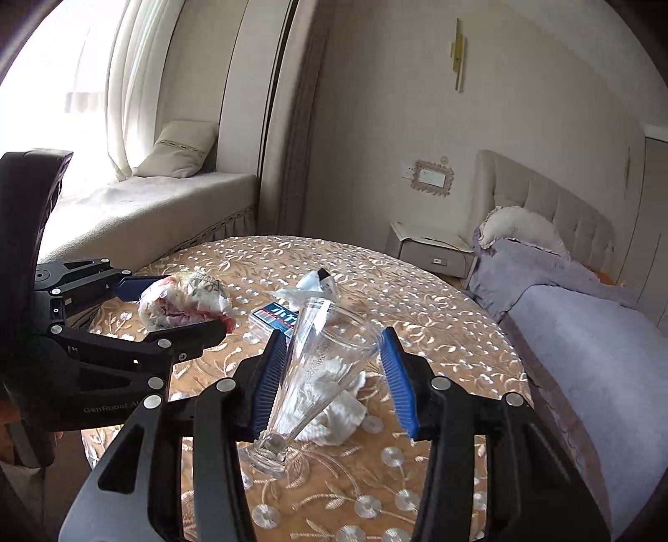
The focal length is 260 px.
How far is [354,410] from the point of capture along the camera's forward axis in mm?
236

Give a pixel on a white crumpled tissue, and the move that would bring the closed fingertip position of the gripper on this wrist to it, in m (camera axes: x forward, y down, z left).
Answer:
(338,411), offset (0.103, 0.101, -0.004)

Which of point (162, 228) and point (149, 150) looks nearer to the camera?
point (162, 228)

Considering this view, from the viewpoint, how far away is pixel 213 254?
1.830 feet

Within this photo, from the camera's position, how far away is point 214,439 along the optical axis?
1.97 inches

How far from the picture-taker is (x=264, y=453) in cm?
9.4

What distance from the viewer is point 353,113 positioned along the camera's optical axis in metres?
1.32

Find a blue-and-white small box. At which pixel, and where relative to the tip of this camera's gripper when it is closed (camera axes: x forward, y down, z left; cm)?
(274, 319), offset (21.3, 2.6, 8.3)

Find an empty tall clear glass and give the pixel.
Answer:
(311, 367)

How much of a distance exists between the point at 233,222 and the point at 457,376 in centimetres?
90.7

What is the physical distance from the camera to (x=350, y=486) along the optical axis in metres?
0.18

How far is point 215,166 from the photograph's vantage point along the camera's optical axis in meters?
1.13

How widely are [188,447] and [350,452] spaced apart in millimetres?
161

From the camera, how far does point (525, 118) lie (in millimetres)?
1170

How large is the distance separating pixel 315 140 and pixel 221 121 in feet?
1.93

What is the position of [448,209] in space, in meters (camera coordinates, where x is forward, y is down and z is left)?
(1.539, -0.427, -0.757)

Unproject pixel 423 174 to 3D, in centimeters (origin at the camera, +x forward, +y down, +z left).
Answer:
(146.4, -62.9, -56.5)

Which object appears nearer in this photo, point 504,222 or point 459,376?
point 459,376

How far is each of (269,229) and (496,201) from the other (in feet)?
4.49

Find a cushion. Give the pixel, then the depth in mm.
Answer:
[180,148], 971 mm

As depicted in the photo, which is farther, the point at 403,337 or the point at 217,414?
the point at 403,337
